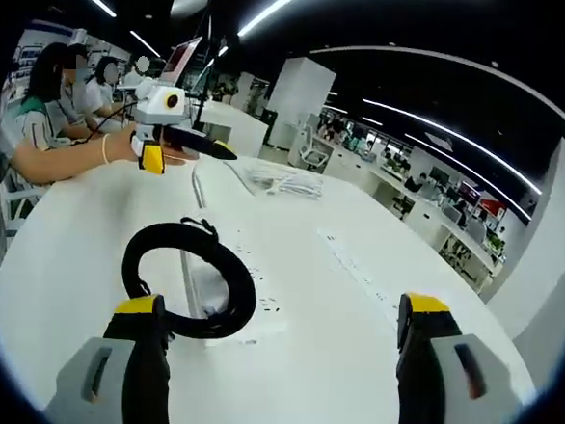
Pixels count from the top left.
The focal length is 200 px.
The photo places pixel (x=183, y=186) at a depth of 0.39 metres.
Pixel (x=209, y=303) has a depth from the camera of 0.13 metres.
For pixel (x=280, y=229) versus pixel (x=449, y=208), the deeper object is pixel (x=449, y=208).
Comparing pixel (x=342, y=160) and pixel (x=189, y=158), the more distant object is pixel (x=342, y=160).
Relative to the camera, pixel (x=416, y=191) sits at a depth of 2.54 metres.
